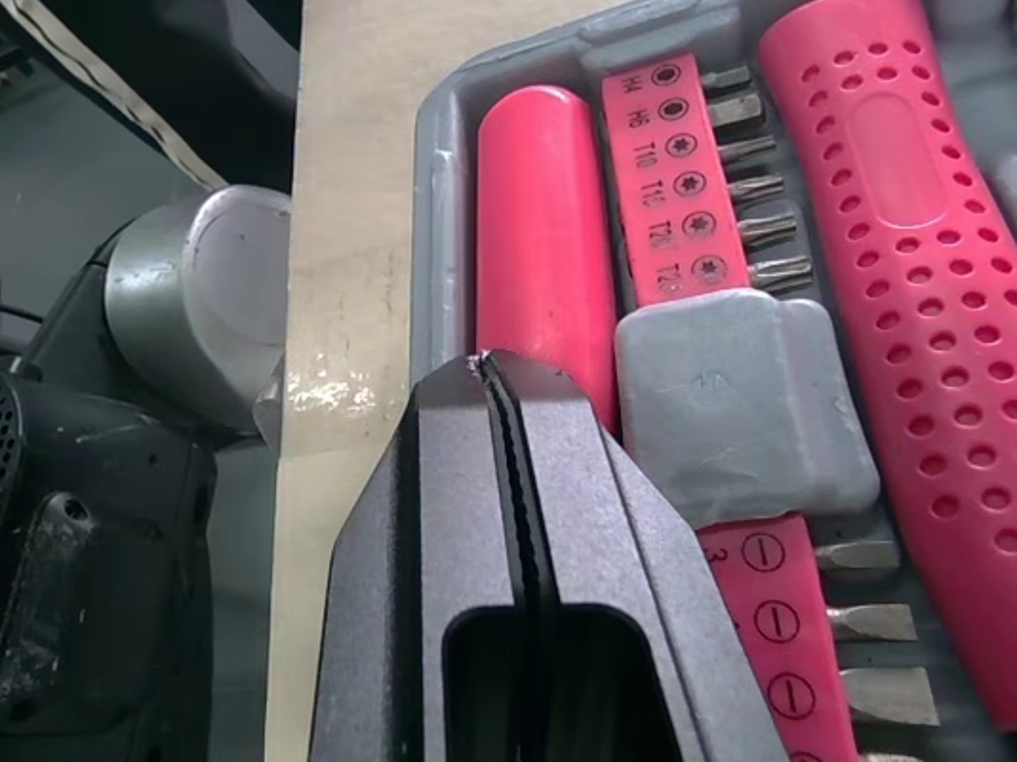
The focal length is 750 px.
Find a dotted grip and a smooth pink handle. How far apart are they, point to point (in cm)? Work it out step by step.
Dotted grip: at (677, 210), depth ≈ 11.4 cm
Smooth pink handle: at (545, 294), depth ≈ 11.3 cm
Gap across the image ≈ 2.4 cm
Depth gap = 11.4 - 11.3 = 0.1 cm
Distance = √(gap across the image² + depth gap²) = √(2.4² + 0.1²) = 2.4 cm
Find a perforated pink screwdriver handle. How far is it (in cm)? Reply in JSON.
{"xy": [917, 242], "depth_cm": 9.6}
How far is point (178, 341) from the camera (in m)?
0.284
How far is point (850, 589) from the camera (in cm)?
8.7
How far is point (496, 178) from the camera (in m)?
0.126
